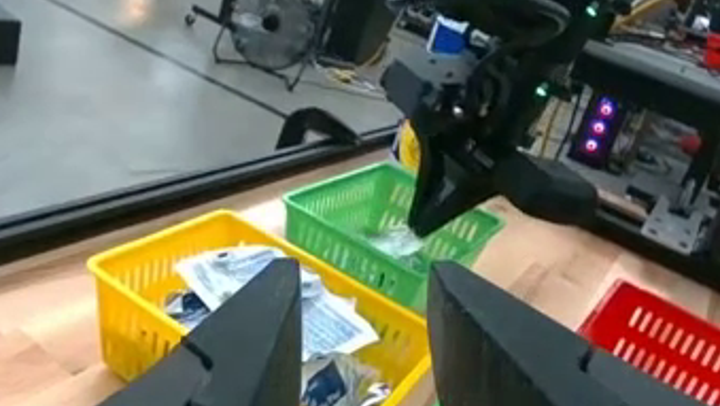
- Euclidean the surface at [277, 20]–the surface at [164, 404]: 398.3 centimeters
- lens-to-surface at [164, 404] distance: 6.2 centimeters
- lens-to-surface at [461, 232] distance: 57.0 centimeters
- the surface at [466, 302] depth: 9.0 centimeters
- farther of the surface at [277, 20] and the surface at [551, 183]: the surface at [277, 20]
